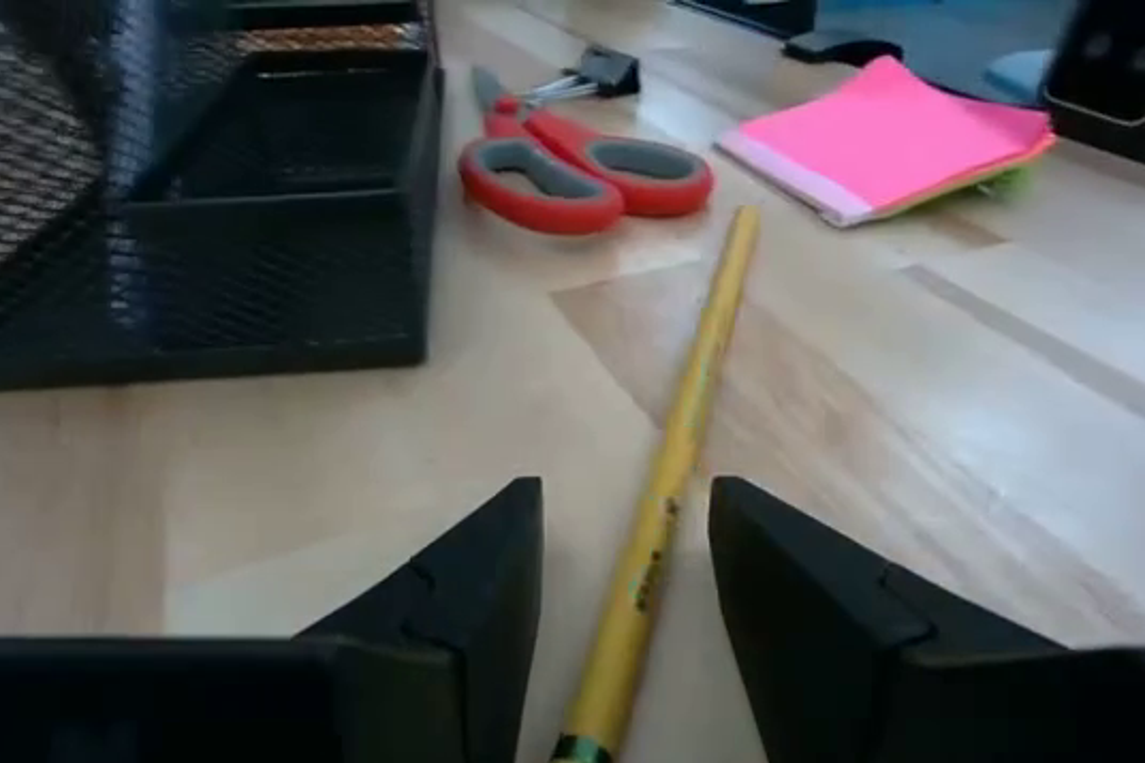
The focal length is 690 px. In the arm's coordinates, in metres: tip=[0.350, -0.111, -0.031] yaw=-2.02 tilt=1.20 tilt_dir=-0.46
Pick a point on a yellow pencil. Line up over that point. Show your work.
Yellow pencil: at (676, 475)
Where the gripper would land: (627, 542)
Offset right in the image ≈ 0.010 m
Offset up in the image ≈ 0.016 m
Image right, in the arm's axes = (cos(yaw), sin(yaw)) = (cos(-2.02), sin(-2.02)) = (-0.434, -0.901)
Image up, in the arm's axes = (-sin(yaw), cos(yaw)) = (0.901, -0.434)
Move = offset right × image right + offset up × image up = 0.010 × (-0.434, -0.901) + 0.016 × (0.901, -0.434) = (0.010, -0.016) m
Target = tip + move = (0.350, -0.111) + (0.010, -0.016) = (0.360, -0.127) m
Distance to move = √(0.010² + (-0.016)²) = 0.019 m
Already lined up (within 0.02 m)? 0.019 < 0.02, so yes
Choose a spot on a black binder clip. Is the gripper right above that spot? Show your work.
Black binder clip: at (603, 78)
Where the gripper would land: (627, 542)
Offset right in the image ≈ 0.006 m, after correcting for the viewing angle (in raw pixels, the point is left of the landing spot)
Offset up in the image ≈ 0.279 m
Image right, in the arm's axes = (cos(yaw), sin(yaw)) = (cos(-2.02), sin(-2.02)) = (-0.434, -0.901)
Image up, in the arm's axes = (-sin(yaw), cos(yaw)) = (0.901, -0.434)
Move = offset right × image right + offset up × image up = 0.006 × (-0.434, -0.901) + 0.279 × (0.901, -0.434) = (0.249, -0.126) m
Target = tip + move = (0.350, -0.111) + (0.249, -0.126) = (0.599, -0.237) m
Distance to move = √(0.249² + (-0.126)²) = 0.279 m
Lined up (within 0.02 m)? 0.279 ≥ 0.02, so no
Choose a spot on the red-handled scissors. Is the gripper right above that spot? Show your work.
Red-handled scissors: at (582, 165)
Where the gripper would land: (627, 542)
Offset right in the image ≈ -0.006 m
Offset up in the image ≈ 0.155 m
Image right, in the arm's axes = (cos(yaw), sin(yaw)) = (cos(-2.02), sin(-2.02)) = (-0.434, -0.901)
Image up, in the arm's axes = (-sin(yaw), cos(yaw)) = (0.901, -0.434)
Move = offset right × image right + offset up × image up = -0.006 × (-0.434, -0.901) + 0.155 × (0.901, -0.434) = (0.142, -0.062) m
Target = tip + move = (0.350, -0.111) + (0.142, -0.062) = (0.492, -0.173) m
Distance to move = √(0.142² + (-0.062)²) = 0.155 m
Lined up (within 0.02 m)? 0.155 ≥ 0.02, so no
